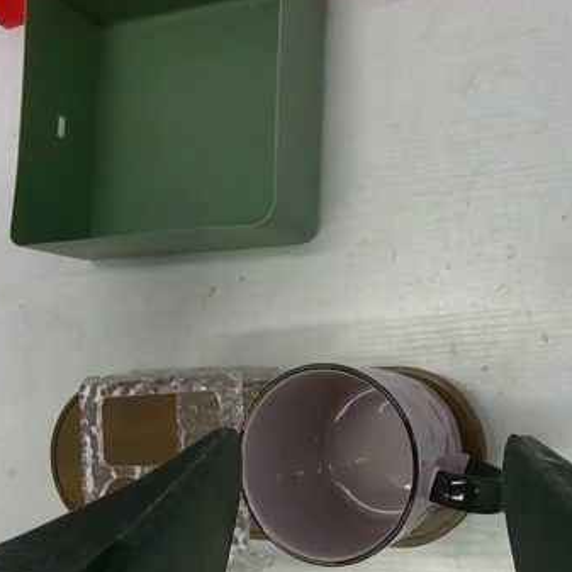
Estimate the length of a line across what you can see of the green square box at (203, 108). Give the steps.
Physical size ≈ 20.5 cm
Opposite edges: (22, 108), (321, 108)
Apparent size = 321 - 22 = 299 px
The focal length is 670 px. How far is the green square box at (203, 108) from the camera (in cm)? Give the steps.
Distance from the camera = focal length × physical size / apparent size = 670 × 20.5 / 299 = 45.9 cm
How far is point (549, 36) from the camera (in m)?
0.383
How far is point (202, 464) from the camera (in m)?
0.121
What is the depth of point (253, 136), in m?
0.452
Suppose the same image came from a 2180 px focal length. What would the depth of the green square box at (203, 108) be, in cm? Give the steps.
Distance from the camera = focal length × physical size / apparent size = 2180 × 20.5 / 299 = 149.5 cm
